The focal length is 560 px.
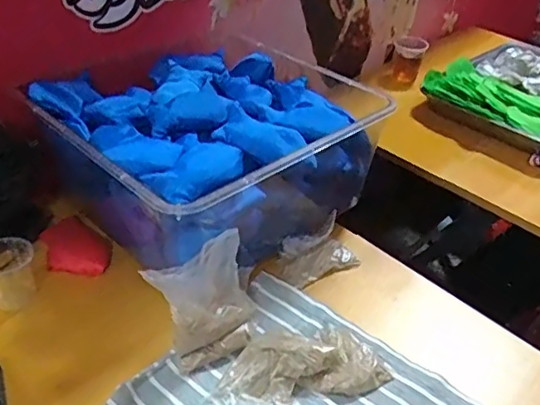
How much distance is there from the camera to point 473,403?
0.46m

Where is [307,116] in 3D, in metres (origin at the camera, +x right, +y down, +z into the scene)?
(0.038, -0.088, 0.572)

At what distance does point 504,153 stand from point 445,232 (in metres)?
0.57

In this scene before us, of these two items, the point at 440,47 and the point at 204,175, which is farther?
the point at 440,47

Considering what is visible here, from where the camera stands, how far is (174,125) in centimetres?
57.1

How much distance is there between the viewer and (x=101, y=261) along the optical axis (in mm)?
589

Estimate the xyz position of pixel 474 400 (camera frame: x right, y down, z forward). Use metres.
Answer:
(0.173, 0.167, 0.465)

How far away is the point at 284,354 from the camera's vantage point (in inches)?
18.51

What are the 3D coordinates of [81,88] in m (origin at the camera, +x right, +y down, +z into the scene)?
(-0.206, -0.125, 0.628)

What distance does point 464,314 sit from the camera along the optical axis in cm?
53.7

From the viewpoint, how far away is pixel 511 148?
85.3 centimetres

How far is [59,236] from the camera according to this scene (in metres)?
0.61

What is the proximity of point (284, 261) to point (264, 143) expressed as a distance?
129 millimetres

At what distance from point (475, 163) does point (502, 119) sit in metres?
0.08

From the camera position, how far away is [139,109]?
59.3 centimetres

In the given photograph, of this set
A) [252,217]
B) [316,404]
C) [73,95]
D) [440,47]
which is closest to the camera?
[316,404]

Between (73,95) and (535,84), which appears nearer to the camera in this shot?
(73,95)

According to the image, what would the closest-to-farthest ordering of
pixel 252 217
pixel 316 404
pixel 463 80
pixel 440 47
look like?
pixel 316 404 → pixel 252 217 → pixel 463 80 → pixel 440 47

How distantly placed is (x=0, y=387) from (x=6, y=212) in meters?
0.19

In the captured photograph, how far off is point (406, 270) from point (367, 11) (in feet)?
1.94

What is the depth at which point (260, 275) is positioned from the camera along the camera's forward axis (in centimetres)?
57.4

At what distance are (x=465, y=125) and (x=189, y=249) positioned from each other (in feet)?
1.96

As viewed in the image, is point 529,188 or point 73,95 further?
point 529,188
